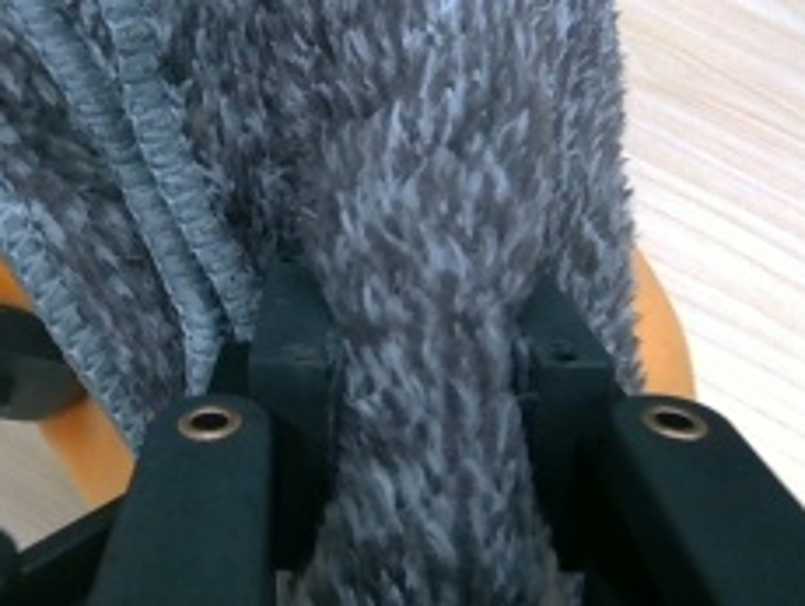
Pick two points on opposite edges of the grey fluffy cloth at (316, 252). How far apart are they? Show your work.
True span ~ 8.0 cm
Edge pixels: (5, 252), (628, 252)
Span in pixels = 628 - 5 = 623 px
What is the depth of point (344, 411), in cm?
7.4
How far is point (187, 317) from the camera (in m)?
0.092
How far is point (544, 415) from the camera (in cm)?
7.2
